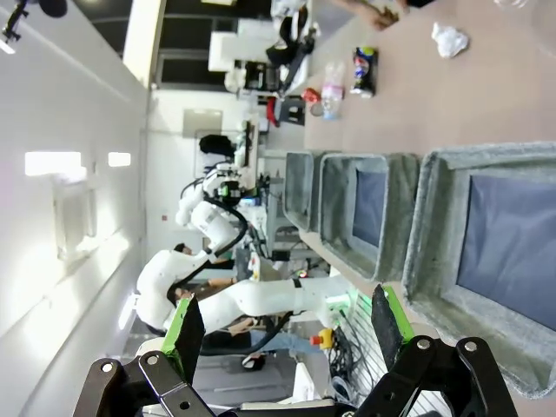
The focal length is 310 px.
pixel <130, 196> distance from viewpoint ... 16.1ft.
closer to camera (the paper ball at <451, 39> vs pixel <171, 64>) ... The paper ball at <451, 39>.
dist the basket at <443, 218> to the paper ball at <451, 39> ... 0.9ft.
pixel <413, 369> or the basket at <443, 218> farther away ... The basket at <443, 218>.
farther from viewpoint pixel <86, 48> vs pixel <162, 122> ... Pixel <162, 122>.
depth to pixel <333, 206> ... 2.5ft.
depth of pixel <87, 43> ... 8.3ft.
